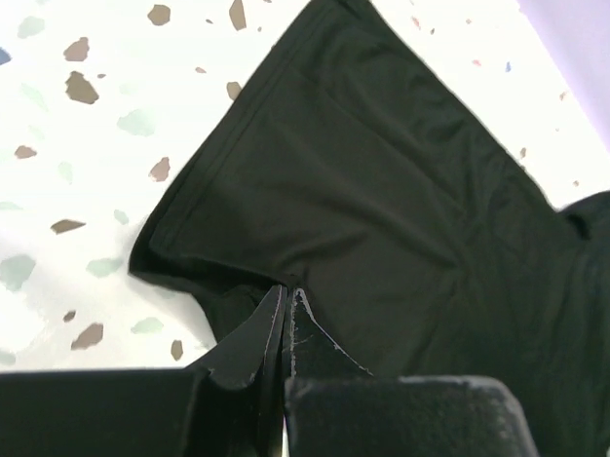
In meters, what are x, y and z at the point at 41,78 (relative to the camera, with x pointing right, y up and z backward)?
(-0.169, 0.096, -0.243)

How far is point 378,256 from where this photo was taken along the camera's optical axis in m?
0.34

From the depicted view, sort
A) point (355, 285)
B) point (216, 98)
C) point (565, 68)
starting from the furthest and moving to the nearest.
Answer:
point (565, 68) → point (355, 285) → point (216, 98)

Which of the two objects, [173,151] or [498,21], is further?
[498,21]

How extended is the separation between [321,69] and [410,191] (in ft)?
0.45

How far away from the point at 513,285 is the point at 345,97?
0.888 ft

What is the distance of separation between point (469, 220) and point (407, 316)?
0.12m

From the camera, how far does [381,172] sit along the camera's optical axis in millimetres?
348

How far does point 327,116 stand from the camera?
0.33m

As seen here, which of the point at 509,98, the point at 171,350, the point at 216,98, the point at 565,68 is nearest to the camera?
the point at 171,350

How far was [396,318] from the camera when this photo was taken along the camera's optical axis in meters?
0.34

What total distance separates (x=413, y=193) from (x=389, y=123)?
0.07 meters

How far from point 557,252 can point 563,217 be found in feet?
0.14

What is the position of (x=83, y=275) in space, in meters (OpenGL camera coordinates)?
(-0.142, -0.030, -0.242)

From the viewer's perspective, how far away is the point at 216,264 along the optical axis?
10.92 inches

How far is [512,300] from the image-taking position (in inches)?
15.97

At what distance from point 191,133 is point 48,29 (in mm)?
108

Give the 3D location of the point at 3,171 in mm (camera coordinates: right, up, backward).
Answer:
(-183, 34, -230)

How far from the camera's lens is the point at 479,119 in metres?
0.41

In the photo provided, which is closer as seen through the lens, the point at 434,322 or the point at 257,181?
the point at 257,181

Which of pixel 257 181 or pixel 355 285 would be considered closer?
pixel 257 181

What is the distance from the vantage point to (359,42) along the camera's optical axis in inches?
13.83

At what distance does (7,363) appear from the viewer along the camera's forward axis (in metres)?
0.22
